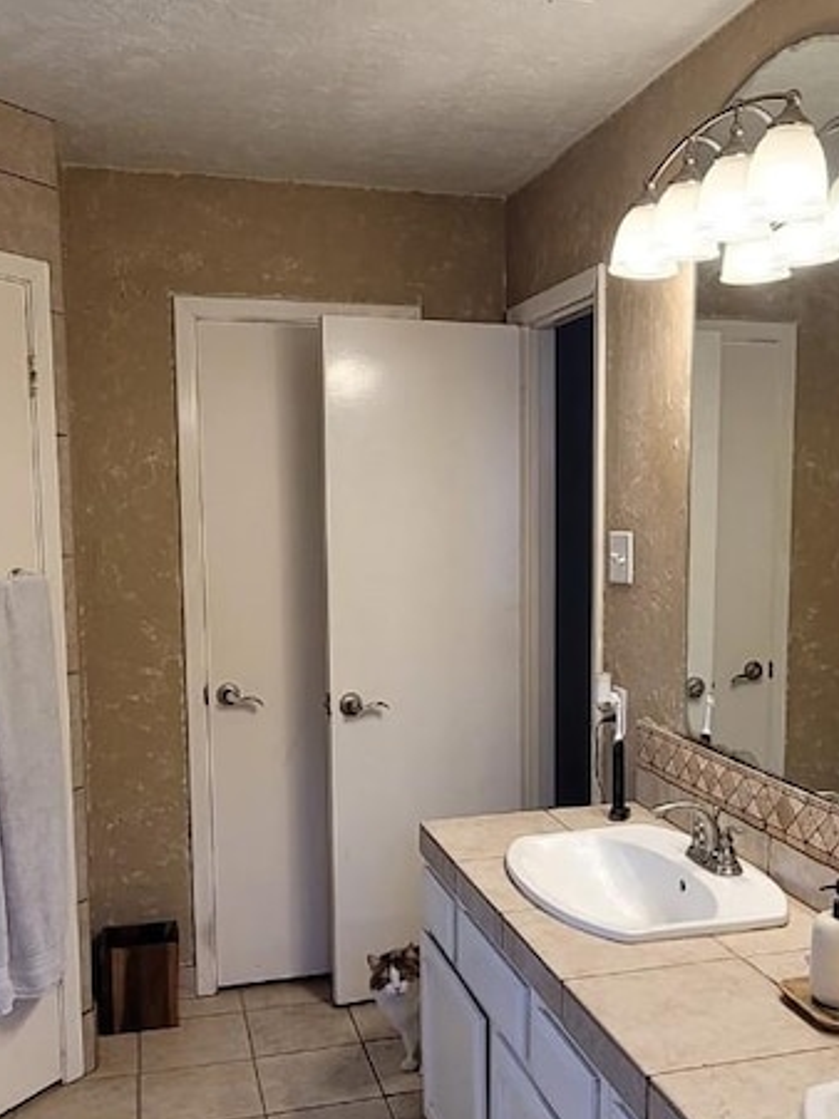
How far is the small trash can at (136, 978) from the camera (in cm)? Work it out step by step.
Opposite edges: (136, 924), (136, 1034)
Physical span ≈ 30.8 cm
Span in the image = 1034 - 924 = 110 px
Focal length ≈ 1130 px
Depth = focal length × physical span / span in the image = 1130 × 30.8 / 110 = 316.4 cm
